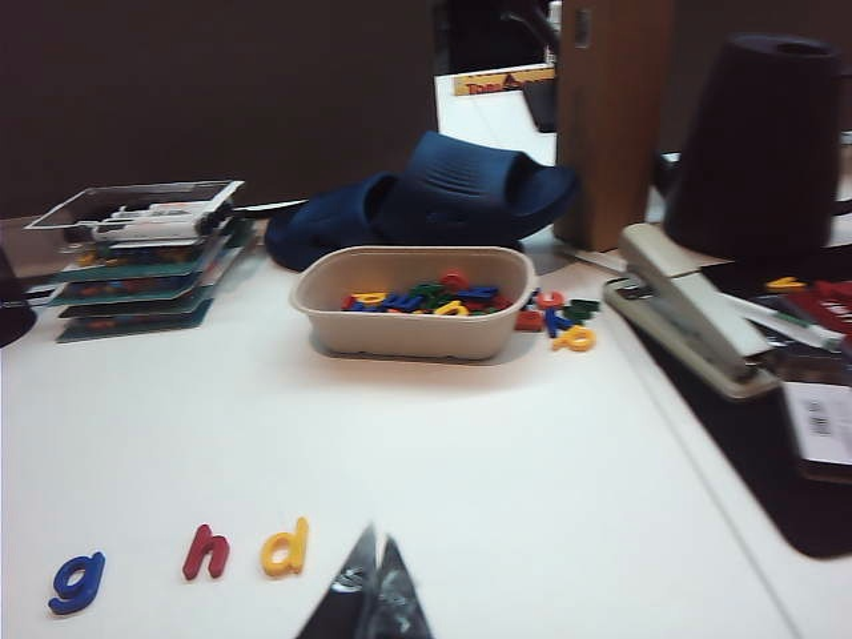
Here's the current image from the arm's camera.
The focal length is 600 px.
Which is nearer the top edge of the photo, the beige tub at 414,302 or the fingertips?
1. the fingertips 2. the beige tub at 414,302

2. the beige tub at 414,302

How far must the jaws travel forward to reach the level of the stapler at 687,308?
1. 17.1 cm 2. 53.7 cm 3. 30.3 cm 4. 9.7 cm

3. 30.3 cm

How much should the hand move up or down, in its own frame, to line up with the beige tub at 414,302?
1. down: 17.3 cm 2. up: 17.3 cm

1. down: 17.3 cm

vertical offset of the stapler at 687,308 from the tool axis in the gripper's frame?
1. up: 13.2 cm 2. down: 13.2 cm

2. down: 13.2 cm

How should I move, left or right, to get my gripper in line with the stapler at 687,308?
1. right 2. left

1. right

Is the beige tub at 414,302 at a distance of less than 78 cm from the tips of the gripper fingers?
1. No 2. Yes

2. Yes

